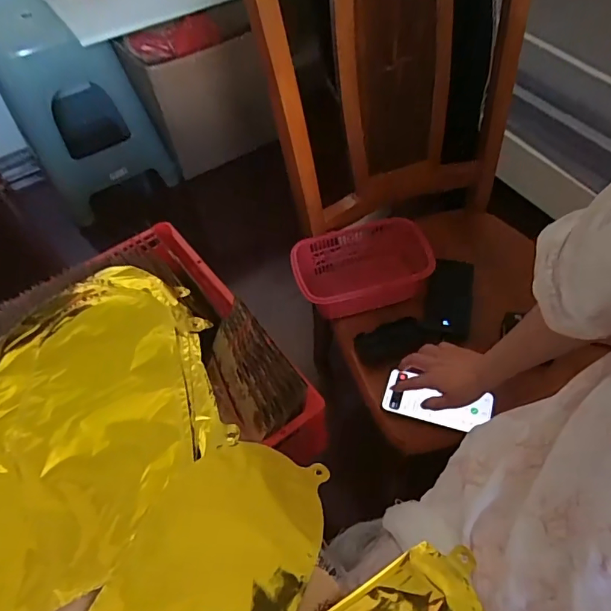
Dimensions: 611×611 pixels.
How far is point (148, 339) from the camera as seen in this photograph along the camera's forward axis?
387mm

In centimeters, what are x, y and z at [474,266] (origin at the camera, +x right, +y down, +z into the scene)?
(30.5, -6.4, 84.6)

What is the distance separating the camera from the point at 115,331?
1.291ft

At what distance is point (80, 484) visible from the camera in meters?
0.318

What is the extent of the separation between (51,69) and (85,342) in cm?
130.0

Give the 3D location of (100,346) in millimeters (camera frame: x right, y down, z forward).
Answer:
(-160, 35, 388)

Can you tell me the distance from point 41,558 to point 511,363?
48.5cm

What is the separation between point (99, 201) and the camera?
1.674m

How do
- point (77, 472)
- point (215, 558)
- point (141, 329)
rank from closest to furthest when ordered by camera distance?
point (215, 558), point (77, 472), point (141, 329)

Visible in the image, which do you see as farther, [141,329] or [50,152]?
[50,152]

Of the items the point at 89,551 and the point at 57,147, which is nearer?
the point at 89,551

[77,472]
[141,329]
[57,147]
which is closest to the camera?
[77,472]

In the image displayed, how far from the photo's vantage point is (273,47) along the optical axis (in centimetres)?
64.8

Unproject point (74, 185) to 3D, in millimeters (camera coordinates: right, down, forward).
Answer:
(-746, -377, 1671)

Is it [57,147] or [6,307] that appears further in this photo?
[57,147]

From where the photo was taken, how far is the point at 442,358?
2.055 feet

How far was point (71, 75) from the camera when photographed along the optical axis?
1439 millimetres

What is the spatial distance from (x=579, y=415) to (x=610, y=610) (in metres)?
0.133

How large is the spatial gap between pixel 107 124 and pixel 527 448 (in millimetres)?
1601

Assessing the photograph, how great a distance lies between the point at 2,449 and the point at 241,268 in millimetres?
1467

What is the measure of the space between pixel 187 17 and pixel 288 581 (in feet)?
5.193

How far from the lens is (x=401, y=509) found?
0.508 metres

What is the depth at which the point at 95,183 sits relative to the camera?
5.390 feet
